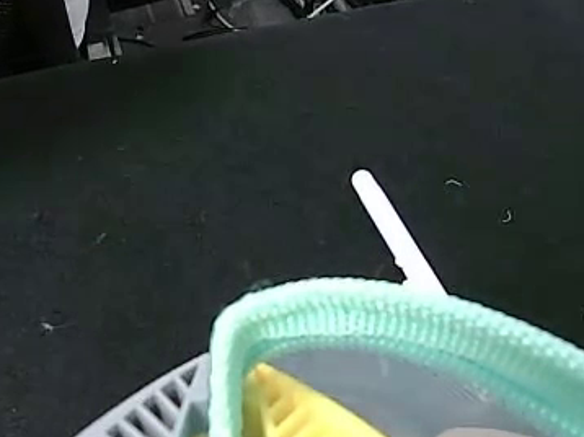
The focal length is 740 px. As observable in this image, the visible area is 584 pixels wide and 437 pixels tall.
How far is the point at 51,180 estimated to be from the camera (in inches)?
13.87

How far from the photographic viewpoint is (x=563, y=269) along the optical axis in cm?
32.2

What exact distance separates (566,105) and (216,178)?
0.176 m

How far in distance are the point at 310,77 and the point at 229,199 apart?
8.5cm

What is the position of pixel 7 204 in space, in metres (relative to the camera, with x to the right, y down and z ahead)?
(-0.133, -0.006, 0.345)

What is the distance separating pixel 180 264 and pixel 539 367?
0.226m

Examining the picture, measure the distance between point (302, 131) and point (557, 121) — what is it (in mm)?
123

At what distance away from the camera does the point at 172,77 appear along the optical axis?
0.388 metres

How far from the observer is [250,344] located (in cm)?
12.8

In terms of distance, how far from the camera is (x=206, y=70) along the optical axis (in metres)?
0.390

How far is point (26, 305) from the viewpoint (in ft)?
1.039

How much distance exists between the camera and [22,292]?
0.320 metres

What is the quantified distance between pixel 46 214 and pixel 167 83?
9.4 cm

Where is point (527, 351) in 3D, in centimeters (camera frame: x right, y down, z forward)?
(3.8, 2.2, 12.1)

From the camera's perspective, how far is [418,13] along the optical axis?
40.9 cm

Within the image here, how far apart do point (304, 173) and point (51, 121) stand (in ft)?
0.429

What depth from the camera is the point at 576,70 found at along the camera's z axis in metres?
0.384

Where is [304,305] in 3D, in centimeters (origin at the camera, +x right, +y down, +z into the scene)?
(0.2, 1.5, 13.0)
